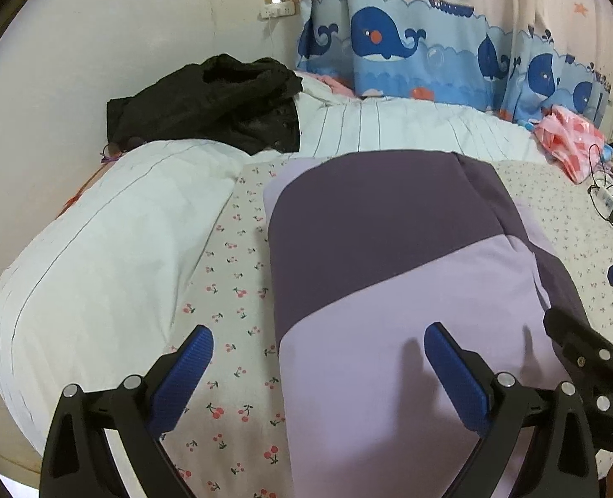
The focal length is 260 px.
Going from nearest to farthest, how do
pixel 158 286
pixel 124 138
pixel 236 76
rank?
1. pixel 158 286
2. pixel 124 138
3. pixel 236 76

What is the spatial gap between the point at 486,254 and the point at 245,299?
260 millimetres

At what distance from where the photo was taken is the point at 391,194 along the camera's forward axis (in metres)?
0.193

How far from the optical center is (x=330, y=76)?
89.6cm

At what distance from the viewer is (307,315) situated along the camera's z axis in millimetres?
162

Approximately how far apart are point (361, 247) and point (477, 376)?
0.120 meters

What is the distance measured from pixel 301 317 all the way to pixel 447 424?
0.111 metres

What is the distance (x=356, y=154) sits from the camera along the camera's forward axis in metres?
0.246

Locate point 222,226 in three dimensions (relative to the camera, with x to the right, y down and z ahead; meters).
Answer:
(-0.134, -0.036, 0.396)

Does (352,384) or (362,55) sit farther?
(362,55)

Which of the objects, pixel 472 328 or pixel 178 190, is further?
pixel 178 190

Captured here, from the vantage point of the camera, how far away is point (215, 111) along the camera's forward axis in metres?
0.509

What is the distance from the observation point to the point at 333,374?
0.128 meters

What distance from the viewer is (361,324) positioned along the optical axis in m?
0.139

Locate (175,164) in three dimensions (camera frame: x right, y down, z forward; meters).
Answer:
(-0.234, -0.152, 0.401)

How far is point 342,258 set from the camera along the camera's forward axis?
0.572 ft

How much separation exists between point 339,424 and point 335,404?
1.1cm

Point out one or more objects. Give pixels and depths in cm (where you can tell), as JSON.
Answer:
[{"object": "black jacket", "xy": [208, 96], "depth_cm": 48.4}, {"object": "whale-print curtain", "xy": [422, 46], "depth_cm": 68.5}, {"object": "folded two-tone garment", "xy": [380, 293], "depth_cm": 14.5}, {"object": "white quilt", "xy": [87, 268]}, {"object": "cherry-print sheet", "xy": [234, 293], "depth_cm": 30.9}]
